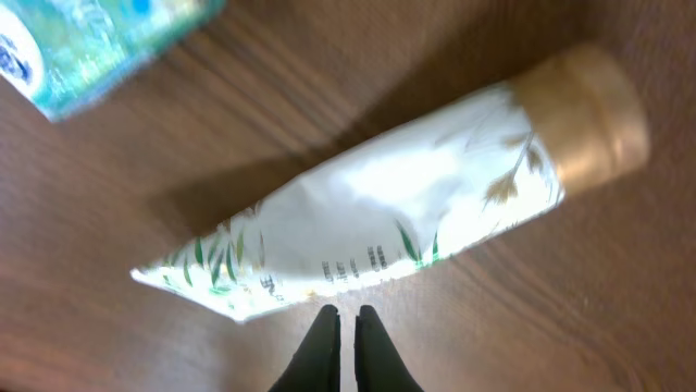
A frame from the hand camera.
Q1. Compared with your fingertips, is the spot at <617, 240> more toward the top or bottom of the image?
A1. top

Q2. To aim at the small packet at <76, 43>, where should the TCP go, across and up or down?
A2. 8.5 cm left and 6.9 cm up

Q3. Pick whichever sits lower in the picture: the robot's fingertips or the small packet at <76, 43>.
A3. the robot's fingertips

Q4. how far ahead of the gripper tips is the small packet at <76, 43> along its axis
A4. about 4.8 cm

